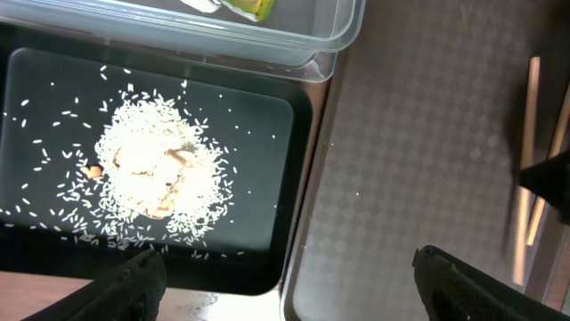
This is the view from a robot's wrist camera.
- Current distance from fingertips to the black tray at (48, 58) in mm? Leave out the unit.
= 281
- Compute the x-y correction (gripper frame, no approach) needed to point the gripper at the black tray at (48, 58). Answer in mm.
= 205 left and 43 up
